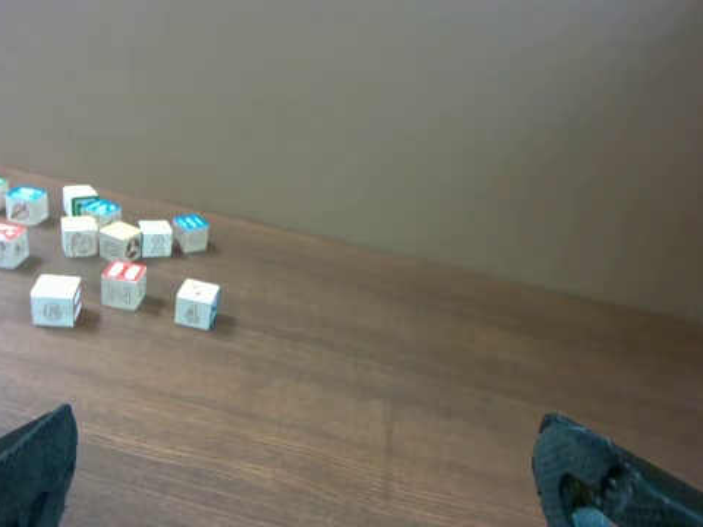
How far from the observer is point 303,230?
0.632 m

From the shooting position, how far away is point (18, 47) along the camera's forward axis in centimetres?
52.7

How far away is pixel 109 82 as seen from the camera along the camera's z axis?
21.49 inches

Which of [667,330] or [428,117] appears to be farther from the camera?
[667,330]

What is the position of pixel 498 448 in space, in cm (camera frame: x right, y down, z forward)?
(10.9, 13.8, 36.5)

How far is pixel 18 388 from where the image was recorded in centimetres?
29.2

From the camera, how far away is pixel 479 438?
0.369 meters

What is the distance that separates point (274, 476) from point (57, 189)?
18.95 inches

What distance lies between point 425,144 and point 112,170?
0.403m

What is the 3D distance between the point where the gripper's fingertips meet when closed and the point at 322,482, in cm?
22.6

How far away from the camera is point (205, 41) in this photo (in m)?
0.527

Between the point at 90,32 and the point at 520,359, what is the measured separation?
595mm

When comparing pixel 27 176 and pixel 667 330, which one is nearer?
pixel 27 176

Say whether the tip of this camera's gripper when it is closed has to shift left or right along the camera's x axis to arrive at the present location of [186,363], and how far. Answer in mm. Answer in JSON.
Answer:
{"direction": "left", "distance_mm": 118}

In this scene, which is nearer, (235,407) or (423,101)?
(235,407)

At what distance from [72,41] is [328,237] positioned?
39.0 centimetres

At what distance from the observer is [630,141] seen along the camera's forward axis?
0.583m

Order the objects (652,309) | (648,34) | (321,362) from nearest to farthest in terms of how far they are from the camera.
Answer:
(321,362) < (648,34) < (652,309)

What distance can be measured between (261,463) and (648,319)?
1.858 ft

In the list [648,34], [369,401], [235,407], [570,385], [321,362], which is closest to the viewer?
[235,407]

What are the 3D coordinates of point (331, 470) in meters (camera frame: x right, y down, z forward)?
(-0.013, 0.133, 0.305)

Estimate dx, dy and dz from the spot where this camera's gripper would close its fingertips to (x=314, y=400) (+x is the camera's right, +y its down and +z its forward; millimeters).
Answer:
(-19, 69, 263)

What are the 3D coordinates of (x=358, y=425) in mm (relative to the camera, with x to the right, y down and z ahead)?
(4, 118, 347)

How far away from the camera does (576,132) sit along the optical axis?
1.896 feet

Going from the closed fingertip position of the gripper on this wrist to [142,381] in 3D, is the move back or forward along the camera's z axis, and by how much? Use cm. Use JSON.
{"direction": "forward", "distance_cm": 23.4}

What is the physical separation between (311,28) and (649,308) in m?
0.573

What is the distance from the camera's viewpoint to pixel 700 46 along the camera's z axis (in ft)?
1.771
